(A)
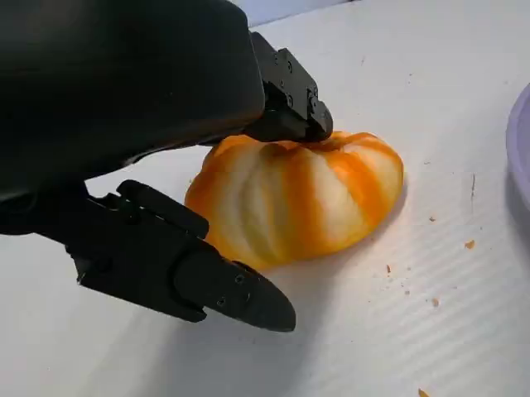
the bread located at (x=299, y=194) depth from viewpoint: 0.147 m.
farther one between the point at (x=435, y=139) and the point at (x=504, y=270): The point at (x=435, y=139).
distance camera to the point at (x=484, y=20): 0.264 m.
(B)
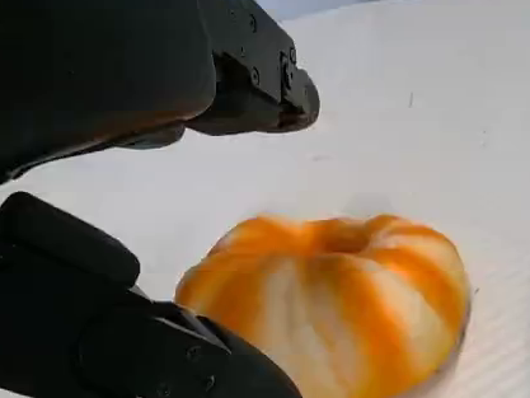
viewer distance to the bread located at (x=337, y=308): 0.160 m.
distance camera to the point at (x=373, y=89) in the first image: 0.257 m.
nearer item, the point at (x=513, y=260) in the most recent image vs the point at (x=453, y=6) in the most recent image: The point at (x=513, y=260) in the most recent image.
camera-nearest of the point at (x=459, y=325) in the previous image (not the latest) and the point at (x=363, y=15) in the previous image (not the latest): The point at (x=459, y=325) in the previous image (not the latest).
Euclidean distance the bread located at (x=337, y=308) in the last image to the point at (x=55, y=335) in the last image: 0.098 m.
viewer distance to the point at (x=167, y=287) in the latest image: 0.275 m.
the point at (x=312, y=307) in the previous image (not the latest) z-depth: 0.146 m.
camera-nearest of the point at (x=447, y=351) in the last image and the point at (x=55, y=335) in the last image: The point at (x=55, y=335) in the last image.
